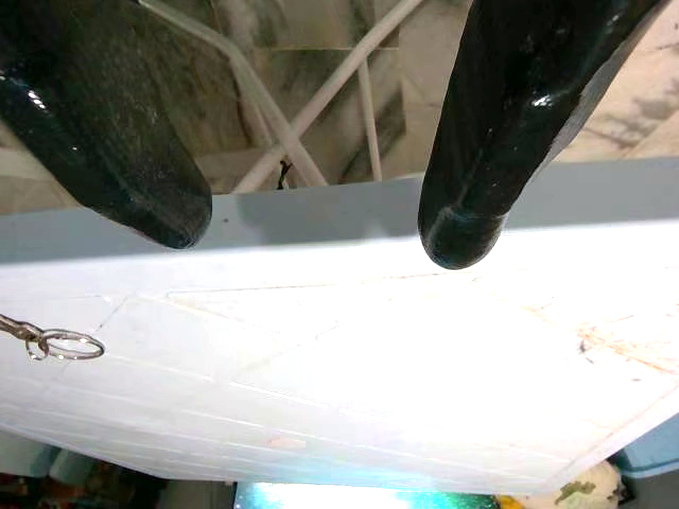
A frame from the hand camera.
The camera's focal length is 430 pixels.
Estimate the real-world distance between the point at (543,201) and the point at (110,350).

318 millimeters

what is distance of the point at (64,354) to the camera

342 millimeters

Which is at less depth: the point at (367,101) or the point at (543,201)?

the point at (543,201)

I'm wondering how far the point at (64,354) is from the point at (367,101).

703 millimeters

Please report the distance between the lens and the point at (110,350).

332 millimeters

